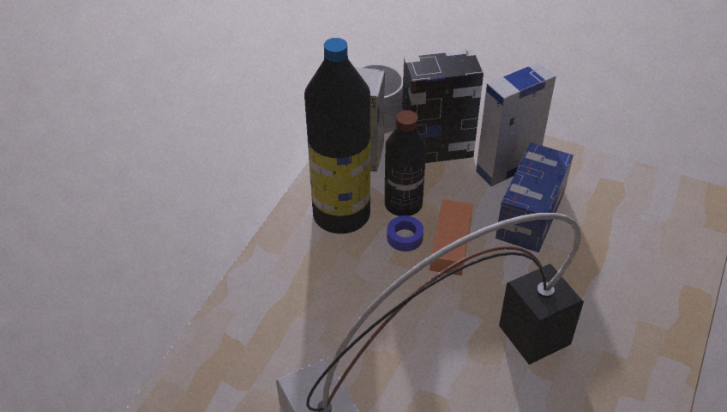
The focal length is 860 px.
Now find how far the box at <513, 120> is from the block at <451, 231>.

19 centimeters

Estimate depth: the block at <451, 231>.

124 centimeters

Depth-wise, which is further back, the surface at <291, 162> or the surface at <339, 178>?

The surface at <291, 162>

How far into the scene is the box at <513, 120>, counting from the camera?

126 centimeters

